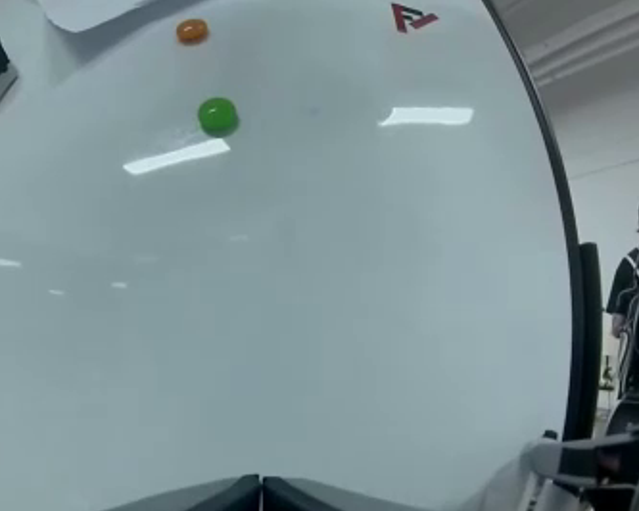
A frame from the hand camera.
**Question:** Measure the surface at 208,258 to the green magnet at 215,116, straight line. Reply in plain English.
**Answer:** roughly 0.116 m

**Question:** How far away does the board at 223,266 sit from the point where this was shot? Reply in plain English.
**Answer:** About 0.202 m from the camera.

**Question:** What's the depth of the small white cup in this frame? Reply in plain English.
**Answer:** I can't see the small white cup here.

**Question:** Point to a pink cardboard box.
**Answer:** I can't spot any pink cardboard box.

